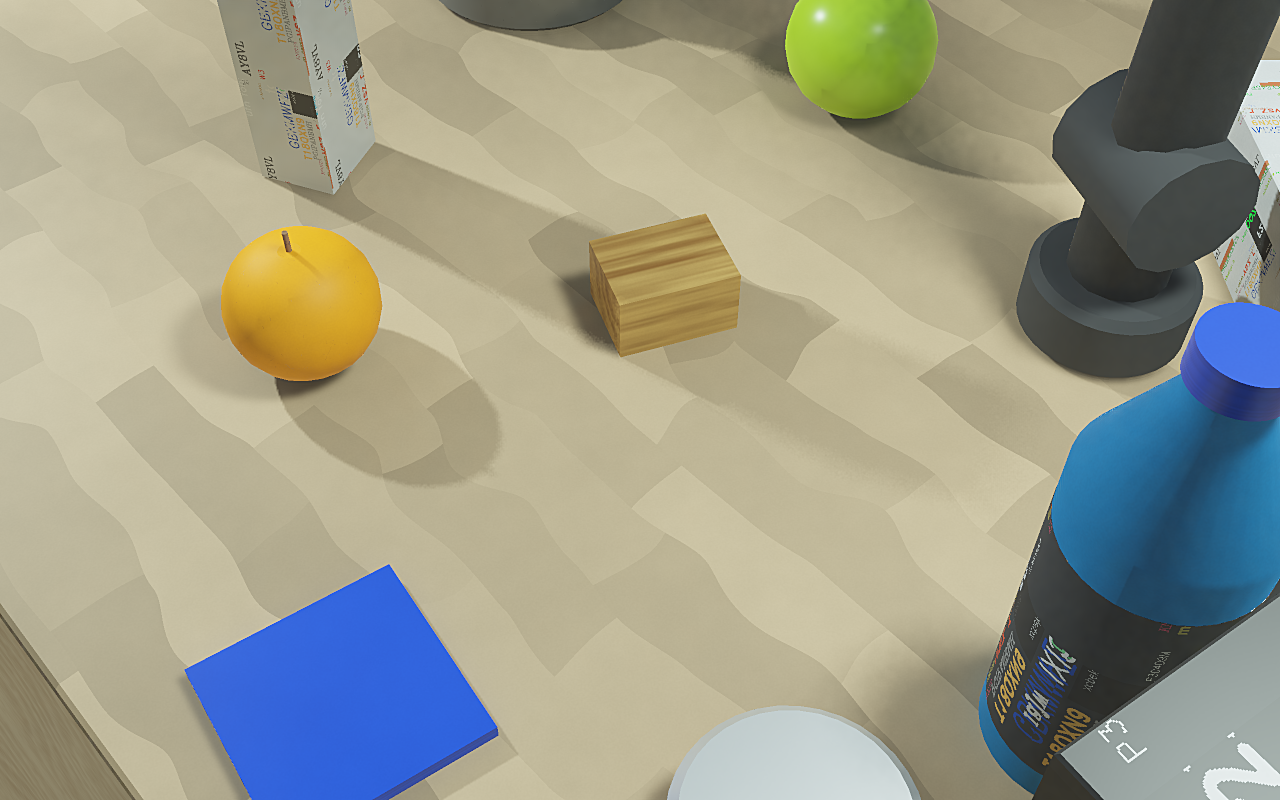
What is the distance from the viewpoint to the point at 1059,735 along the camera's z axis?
46.6 centimetres

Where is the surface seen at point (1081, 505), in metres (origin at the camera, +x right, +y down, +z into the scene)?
(0.126, 0.030, 0.403)

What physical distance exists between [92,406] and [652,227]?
25.7 centimetres

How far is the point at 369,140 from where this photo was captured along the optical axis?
72.5 centimetres

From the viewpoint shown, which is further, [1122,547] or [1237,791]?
[1122,547]

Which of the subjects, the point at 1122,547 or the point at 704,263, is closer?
the point at 1122,547

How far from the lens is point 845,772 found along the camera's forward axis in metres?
0.466

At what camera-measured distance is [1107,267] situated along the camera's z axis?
23.55 inches

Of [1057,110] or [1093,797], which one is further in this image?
[1057,110]

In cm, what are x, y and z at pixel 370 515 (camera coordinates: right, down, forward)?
(-11.0, 4.7, 57.7)

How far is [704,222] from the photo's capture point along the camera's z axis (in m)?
0.643

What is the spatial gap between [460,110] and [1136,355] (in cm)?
36.4

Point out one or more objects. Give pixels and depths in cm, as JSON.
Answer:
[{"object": "bottle", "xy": [1145, 544], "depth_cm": 38.9}]

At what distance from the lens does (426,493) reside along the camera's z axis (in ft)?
1.916

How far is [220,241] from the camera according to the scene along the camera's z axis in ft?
2.240

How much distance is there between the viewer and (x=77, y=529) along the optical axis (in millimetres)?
572

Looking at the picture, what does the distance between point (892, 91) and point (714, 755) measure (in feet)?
1.230
